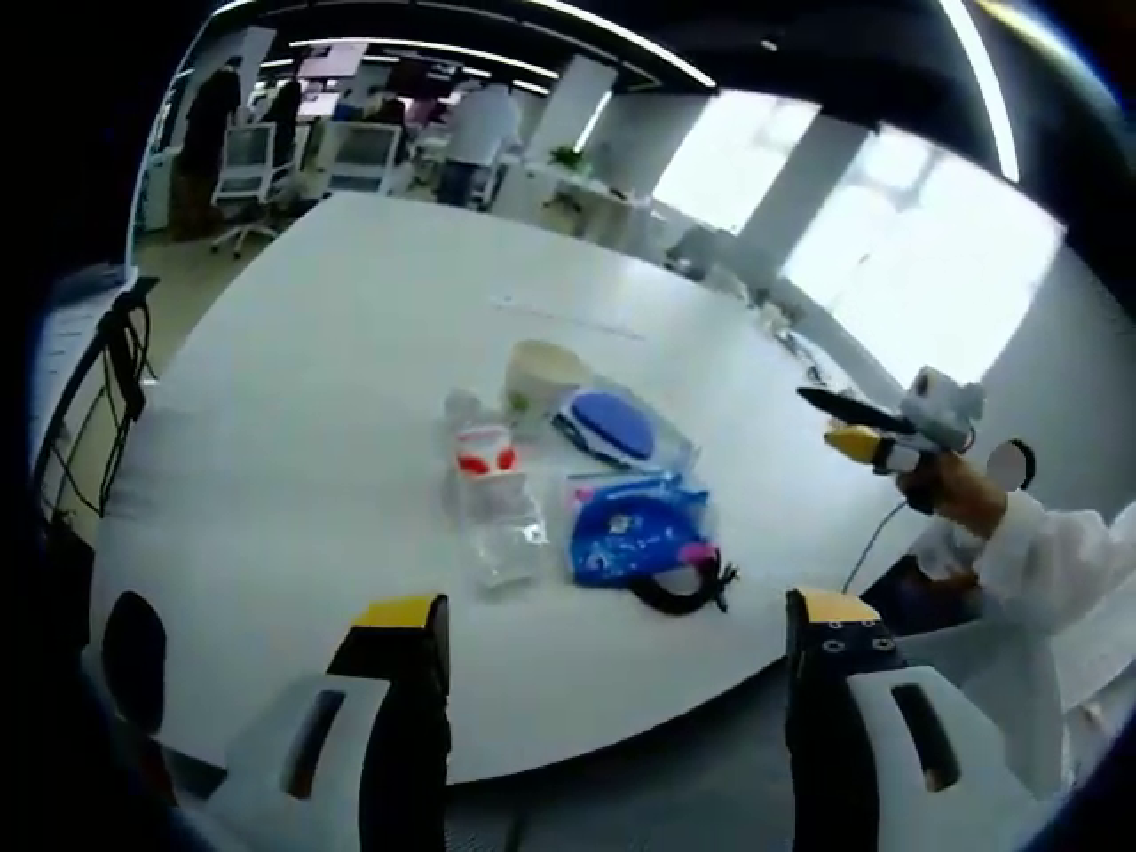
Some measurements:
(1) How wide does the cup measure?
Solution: 3.3 inches wide.
